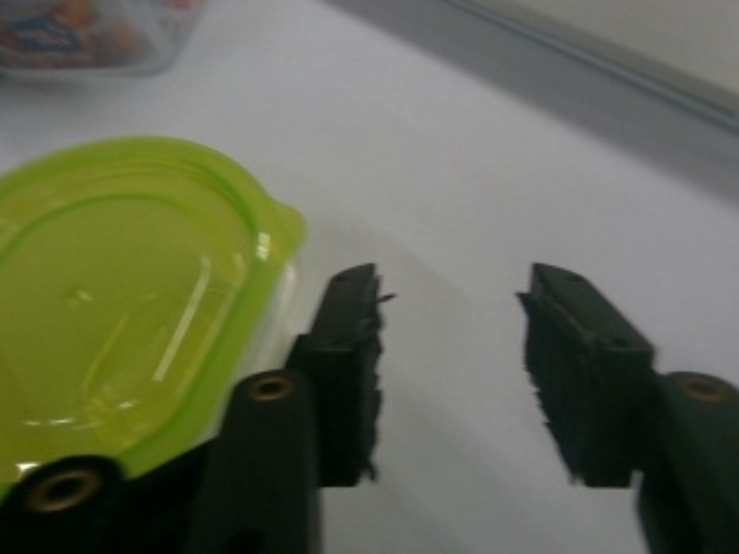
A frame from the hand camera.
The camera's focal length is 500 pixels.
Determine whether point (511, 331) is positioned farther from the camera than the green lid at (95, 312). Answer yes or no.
yes
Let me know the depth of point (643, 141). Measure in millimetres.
205 mm
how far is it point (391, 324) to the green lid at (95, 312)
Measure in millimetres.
91 mm
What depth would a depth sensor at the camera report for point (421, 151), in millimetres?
222 mm
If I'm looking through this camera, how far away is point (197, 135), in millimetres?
248 mm
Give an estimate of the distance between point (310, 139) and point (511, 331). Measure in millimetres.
129 mm
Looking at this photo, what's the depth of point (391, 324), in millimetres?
181 mm
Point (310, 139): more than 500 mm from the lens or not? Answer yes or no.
no
